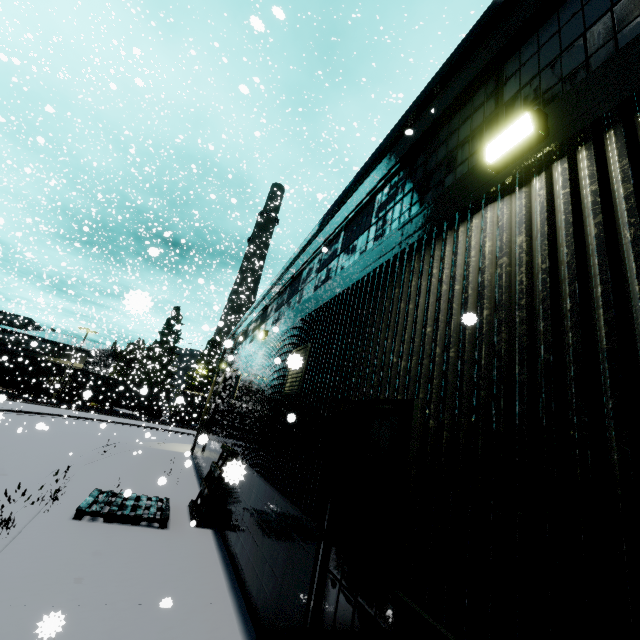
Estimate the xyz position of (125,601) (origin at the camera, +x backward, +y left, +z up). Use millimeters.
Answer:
(-4570, 2778, -4020)

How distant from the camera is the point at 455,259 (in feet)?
10.4

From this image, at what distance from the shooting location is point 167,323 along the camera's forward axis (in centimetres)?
5816

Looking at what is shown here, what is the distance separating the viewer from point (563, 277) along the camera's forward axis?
2113 mm

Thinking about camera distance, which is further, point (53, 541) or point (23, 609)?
point (53, 541)

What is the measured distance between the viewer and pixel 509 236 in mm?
2639

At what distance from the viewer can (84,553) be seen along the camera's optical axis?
18.5ft

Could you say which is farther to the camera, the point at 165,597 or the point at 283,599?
the point at 165,597

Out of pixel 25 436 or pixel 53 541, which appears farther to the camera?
pixel 25 436

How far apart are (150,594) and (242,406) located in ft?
19.2

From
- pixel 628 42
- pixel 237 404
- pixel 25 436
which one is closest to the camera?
pixel 628 42

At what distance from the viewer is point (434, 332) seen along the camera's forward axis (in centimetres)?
310

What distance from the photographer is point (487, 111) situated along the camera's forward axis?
3723mm

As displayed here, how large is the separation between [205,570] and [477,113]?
28.0 ft

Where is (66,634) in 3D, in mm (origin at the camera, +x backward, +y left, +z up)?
(-3744, 2966, -3680)

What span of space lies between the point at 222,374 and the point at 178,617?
15.5m

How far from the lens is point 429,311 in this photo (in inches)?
129

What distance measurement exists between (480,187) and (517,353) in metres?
1.82

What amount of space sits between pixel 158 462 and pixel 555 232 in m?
17.9

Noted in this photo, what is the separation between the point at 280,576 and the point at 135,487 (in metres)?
8.38

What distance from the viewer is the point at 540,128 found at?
2.58 meters

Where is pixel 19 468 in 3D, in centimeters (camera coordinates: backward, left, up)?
(-1066, 1001, -495)

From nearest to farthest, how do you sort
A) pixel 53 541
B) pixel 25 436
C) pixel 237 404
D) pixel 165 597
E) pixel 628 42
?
1. pixel 628 42
2. pixel 165 597
3. pixel 53 541
4. pixel 237 404
5. pixel 25 436
